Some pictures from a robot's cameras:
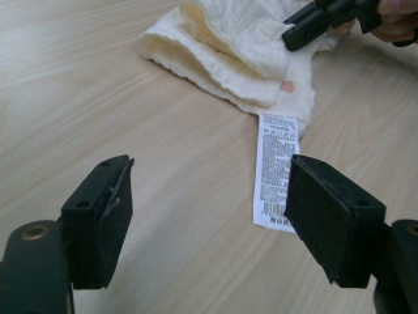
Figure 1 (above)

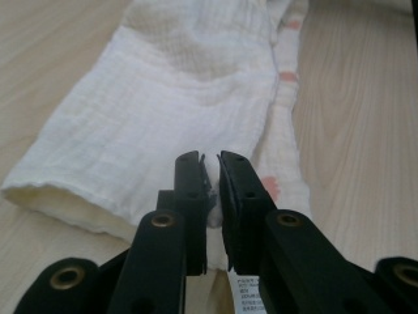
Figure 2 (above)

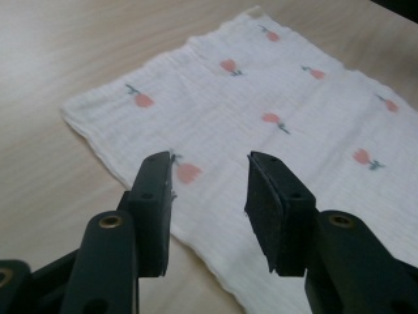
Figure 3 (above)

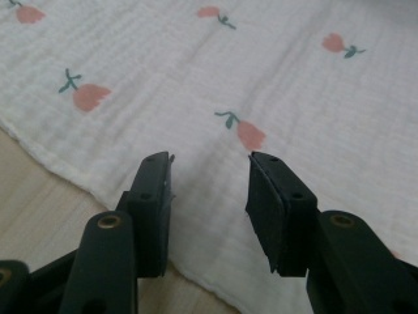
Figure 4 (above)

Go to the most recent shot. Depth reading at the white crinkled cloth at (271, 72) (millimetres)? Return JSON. {"estimate_mm": 174}
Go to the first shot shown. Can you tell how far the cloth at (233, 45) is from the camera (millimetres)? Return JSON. {"estimate_mm": 236}
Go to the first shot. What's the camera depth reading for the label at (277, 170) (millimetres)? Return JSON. {"estimate_mm": 198}
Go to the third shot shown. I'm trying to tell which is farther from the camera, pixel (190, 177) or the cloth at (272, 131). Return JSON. {"estimate": "cloth at (272, 131)"}
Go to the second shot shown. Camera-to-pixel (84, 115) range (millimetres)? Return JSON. {"estimate_mm": 153}
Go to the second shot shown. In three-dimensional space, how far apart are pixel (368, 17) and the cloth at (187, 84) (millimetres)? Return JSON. {"estimate_mm": 250}
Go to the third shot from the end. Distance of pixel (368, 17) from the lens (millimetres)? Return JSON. {"estimate_mm": 319}
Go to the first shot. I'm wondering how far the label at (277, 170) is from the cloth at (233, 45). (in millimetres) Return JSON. {"estimate_mm": 112}
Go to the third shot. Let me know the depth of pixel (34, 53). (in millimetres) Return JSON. {"estimate_mm": 230}
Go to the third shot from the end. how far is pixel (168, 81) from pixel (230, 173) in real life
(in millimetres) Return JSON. {"estimate_mm": 113}
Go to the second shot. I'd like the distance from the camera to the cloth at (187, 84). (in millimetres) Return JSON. {"estimate_mm": 185}
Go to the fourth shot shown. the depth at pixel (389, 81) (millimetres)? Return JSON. {"estimate_mm": 189}
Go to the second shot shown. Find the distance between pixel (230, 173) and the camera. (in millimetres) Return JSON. {"estimate_mm": 91}
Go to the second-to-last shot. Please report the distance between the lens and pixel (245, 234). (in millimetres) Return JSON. {"estimate_mm": 183}
